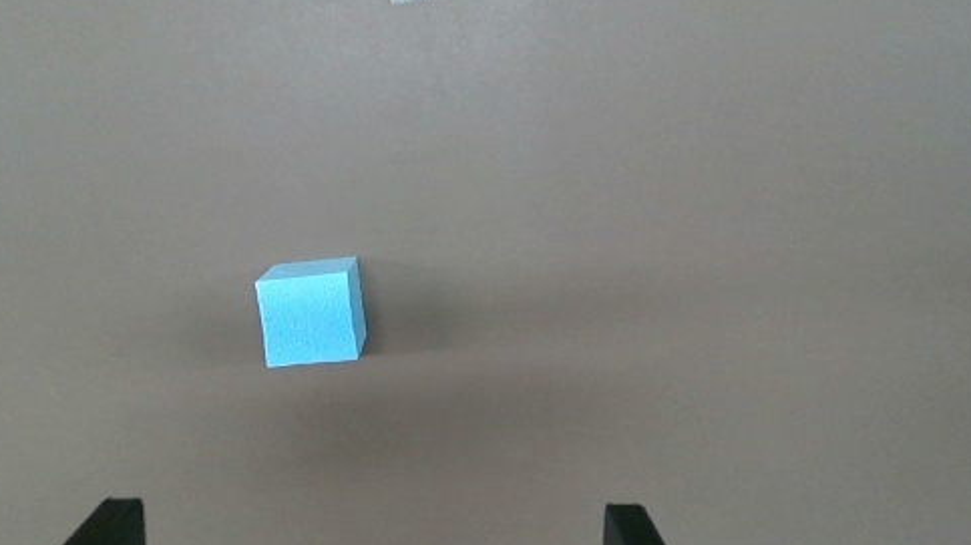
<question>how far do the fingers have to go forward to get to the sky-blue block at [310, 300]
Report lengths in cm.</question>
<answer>34.1 centimeters</answer>
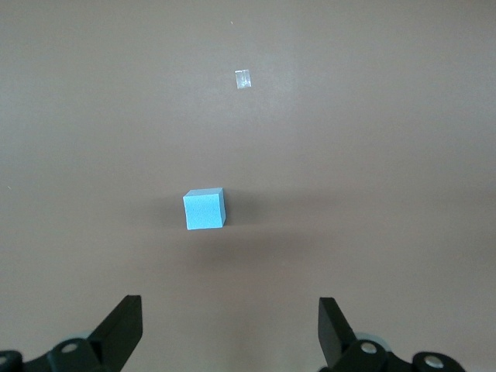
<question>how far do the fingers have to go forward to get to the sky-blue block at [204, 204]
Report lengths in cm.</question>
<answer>34.3 centimeters</answer>
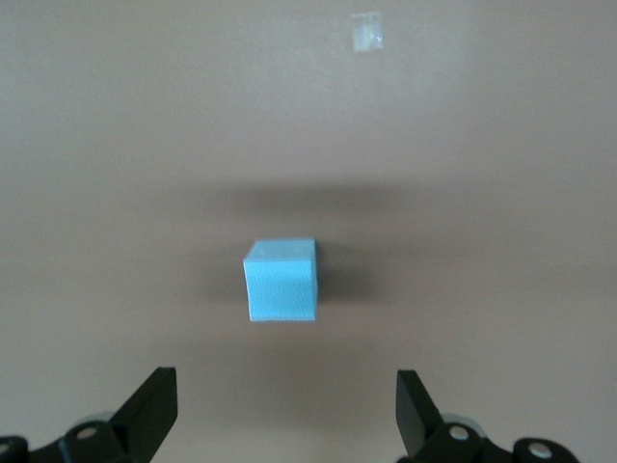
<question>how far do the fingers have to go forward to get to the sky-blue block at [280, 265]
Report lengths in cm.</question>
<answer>13.3 centimeters</answer>
